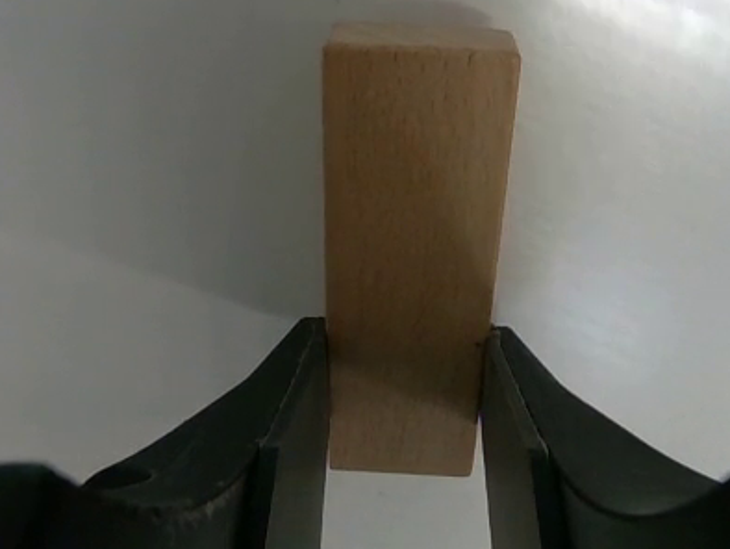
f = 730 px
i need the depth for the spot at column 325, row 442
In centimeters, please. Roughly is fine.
It's roughly 13cm from the lens.
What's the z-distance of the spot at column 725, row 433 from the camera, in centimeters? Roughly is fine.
Roughly 17cm.
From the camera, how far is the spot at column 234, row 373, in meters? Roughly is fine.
0.17m or so.
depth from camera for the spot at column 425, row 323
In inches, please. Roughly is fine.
5in or so.
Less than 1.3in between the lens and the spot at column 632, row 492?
No.
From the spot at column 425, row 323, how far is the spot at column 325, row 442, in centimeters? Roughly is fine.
The distance is about 3cm.
